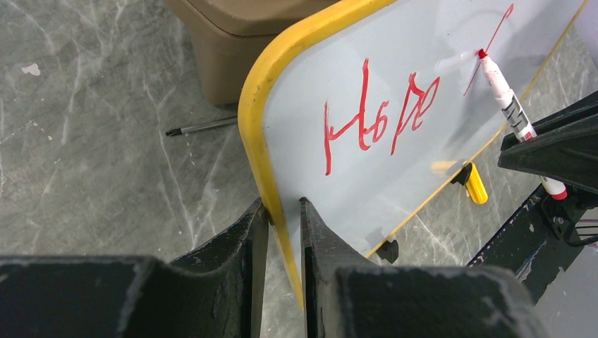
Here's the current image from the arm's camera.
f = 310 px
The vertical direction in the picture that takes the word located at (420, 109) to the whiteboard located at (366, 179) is down.
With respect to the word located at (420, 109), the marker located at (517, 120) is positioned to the right in the frame.
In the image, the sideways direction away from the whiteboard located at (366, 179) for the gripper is left.
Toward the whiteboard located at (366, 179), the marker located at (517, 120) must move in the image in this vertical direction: down.
